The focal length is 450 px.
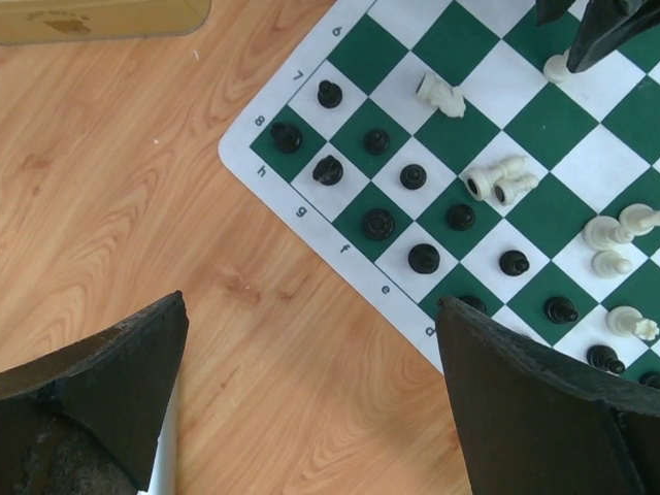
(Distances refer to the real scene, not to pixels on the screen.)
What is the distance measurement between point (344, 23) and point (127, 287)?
23.0 centimetres

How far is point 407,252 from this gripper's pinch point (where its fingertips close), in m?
0.142

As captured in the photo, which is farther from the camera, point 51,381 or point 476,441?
point 476,441

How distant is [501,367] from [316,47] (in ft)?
0.802

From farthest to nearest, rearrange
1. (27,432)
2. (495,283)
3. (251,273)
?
(251,273) → (495,283) → (27,432)

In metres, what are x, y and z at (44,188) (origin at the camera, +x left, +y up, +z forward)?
(0.209, 0.043, 0.318)

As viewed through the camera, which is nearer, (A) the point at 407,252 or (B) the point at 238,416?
(A) the point at 407,252

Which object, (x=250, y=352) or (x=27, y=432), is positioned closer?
(x=27, y=432)

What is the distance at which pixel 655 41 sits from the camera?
25.5 centimetres

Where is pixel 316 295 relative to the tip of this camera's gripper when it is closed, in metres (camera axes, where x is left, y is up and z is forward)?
(0.003, -0.012, 0.141)

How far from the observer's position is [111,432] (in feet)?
0.299

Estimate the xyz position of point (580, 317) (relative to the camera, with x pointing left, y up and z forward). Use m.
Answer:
(-0.147, -0.041, 0.266)

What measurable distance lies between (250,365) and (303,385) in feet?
0.127

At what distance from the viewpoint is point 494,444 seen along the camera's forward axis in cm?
10.3

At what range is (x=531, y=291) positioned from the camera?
0.883ft

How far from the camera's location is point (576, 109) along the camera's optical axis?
0.262 meters

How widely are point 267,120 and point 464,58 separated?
0.127m

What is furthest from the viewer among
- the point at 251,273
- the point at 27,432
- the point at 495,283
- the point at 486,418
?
the point at 251,273

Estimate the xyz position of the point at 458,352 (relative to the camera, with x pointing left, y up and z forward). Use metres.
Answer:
(-0.036, -0.030, 0.127)

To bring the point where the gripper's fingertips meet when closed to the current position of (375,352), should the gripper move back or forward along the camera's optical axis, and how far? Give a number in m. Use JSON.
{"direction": "forward", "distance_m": 0.137}

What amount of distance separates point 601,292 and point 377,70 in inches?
7.41

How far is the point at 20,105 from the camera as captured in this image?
31.9 centimetres

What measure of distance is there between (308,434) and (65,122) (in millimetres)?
279

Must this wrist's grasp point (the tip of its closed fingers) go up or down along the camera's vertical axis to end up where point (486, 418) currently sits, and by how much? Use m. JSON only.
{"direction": "down", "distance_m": 0.023}

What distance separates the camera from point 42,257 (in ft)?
1.051

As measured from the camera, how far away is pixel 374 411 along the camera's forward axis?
287 millimetres

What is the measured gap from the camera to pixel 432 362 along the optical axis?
27.9 centimetres
